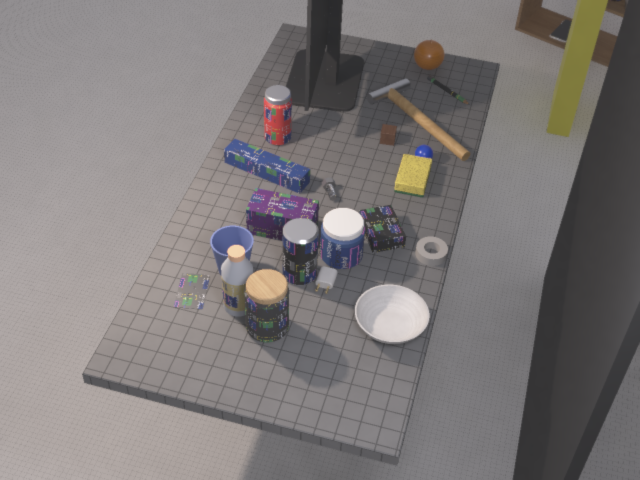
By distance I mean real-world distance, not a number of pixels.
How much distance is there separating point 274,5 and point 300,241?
7.537 ft

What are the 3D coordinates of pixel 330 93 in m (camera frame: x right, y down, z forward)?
(0.025, -0.343, 2.187)

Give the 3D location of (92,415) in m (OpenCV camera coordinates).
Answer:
(-0.584, 0.450, 2.398)

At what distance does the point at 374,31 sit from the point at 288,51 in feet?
4.684

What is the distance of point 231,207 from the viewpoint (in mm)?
1923

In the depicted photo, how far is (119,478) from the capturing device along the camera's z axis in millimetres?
2275

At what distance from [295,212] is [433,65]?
25.50 inches

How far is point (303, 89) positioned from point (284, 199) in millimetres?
445

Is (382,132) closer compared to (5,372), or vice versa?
(382,132)

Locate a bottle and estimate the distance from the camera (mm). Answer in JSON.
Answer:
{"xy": [235, 280], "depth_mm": 1650}

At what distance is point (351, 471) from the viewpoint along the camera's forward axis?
2.309m

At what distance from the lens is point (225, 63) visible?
3.489 meters

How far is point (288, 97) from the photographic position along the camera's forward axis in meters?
1.983

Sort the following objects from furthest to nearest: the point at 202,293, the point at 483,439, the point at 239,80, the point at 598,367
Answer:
the point at 239,80 > the point at 483,439 > the point at 202,293 > the point at 598,367

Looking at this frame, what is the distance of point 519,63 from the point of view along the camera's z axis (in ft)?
11.647

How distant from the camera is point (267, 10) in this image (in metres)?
3.751

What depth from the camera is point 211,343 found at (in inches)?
65.99

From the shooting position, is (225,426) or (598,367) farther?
(225,426)

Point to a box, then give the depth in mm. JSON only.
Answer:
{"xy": [267, 166], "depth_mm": 1956}
